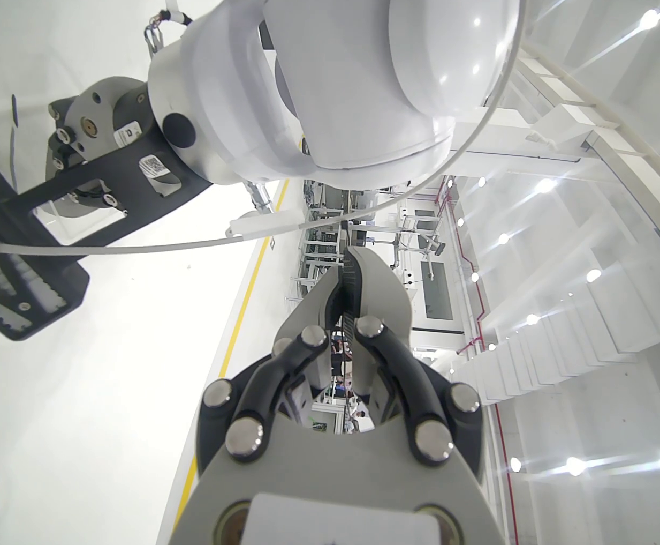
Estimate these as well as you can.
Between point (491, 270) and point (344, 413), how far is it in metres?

4.18

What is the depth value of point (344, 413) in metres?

2.67

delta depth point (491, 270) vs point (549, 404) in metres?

1.28

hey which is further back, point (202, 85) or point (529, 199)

point (529, 199)

